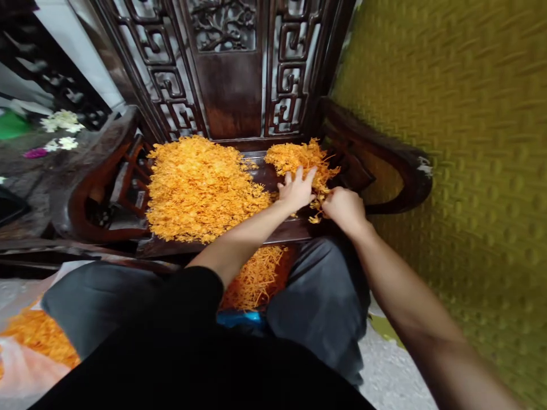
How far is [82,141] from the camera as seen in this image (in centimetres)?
39.3

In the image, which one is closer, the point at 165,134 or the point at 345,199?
the point at 345,199

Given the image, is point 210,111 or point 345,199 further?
point 210,111

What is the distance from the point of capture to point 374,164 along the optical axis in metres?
0.510

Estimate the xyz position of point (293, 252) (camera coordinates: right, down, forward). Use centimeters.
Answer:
(6.2, 20.0, 57.3)

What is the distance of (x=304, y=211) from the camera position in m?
0.539

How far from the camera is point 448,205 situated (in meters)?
0.356

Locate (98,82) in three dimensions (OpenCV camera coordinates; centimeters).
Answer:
(-50.2, -46.4, 46.1)

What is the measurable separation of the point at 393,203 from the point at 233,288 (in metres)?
0.490

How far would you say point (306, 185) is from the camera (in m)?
0.449

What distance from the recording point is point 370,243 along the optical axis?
342 mm

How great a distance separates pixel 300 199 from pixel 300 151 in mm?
264

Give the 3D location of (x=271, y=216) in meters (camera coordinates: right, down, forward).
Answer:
(-0.005, 0.031, 0.354)

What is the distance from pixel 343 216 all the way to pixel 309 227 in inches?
6.48

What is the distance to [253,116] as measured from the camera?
1.890 ft

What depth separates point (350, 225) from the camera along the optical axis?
0.365m

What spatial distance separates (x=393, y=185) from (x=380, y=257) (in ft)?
0.848

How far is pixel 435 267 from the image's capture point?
1.354 ft

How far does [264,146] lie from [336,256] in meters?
0.544

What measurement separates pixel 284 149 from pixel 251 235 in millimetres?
436
